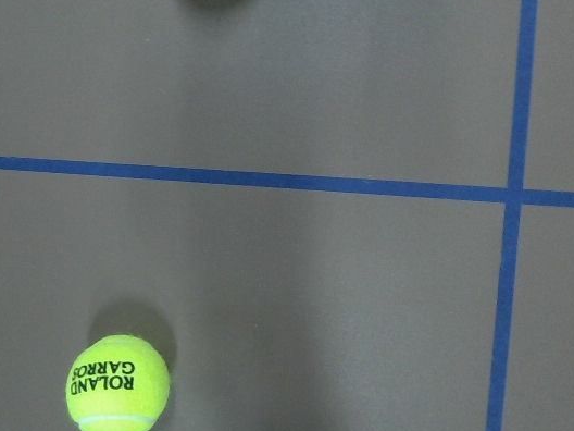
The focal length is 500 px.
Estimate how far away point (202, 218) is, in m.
0.367
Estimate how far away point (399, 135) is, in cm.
34.3
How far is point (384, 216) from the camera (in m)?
0.347
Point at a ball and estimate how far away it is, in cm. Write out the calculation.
Location: (119, 382)
Edges: (81, 353), (153, 425)
Size in pixels = sqrt((153 - 81)^2 + (425 - 353)^2) = 102 px
Real size: about 6.6 cm
Distance from the camera = focal length * real size / size in pixels = 500 * 6.6 / 102 = 32.4 cm
